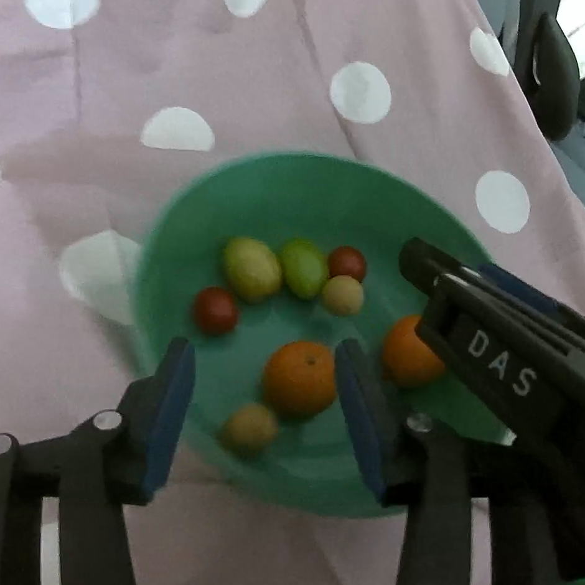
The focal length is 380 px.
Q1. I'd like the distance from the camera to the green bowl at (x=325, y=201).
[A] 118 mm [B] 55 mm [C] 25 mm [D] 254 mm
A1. D

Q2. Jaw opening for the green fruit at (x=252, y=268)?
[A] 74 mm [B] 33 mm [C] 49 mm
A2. B

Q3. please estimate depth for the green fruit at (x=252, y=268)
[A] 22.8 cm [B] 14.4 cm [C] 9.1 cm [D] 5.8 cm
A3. A

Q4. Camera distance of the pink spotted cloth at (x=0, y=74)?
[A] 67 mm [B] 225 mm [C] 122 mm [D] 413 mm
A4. B

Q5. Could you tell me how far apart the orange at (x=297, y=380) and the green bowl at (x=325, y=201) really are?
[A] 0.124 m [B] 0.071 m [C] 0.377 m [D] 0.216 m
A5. A

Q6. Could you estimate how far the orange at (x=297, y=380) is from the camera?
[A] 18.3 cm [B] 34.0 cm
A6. A

